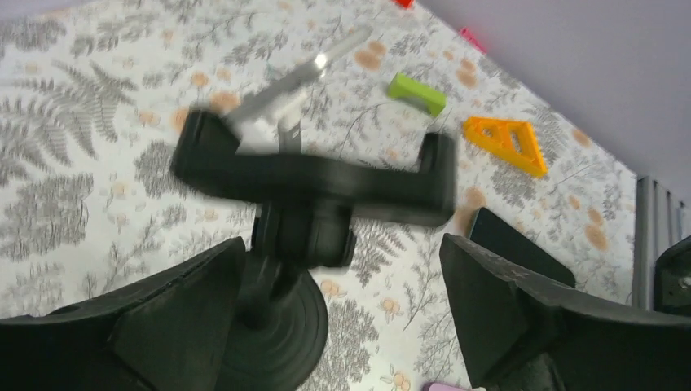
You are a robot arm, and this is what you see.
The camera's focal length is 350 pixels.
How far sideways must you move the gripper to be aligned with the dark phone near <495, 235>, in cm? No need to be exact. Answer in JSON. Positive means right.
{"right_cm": 17}
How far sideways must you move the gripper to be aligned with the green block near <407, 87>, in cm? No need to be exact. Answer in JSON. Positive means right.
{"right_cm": 8}
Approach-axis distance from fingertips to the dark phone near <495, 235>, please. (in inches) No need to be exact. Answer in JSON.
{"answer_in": 6}
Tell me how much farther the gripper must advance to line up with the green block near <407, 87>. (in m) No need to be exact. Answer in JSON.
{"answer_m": 0.32}
